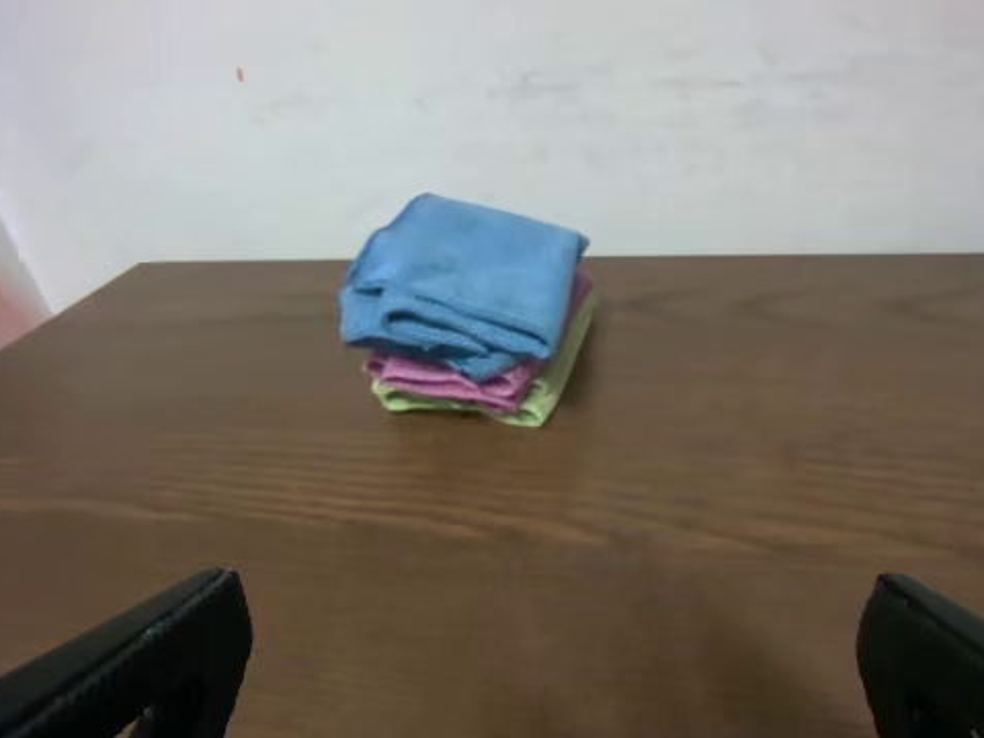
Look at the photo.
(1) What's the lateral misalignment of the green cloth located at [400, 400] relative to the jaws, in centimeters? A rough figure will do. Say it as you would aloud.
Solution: nine centimetres left
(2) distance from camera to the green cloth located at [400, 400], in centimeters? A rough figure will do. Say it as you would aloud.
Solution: forty-three centimetres
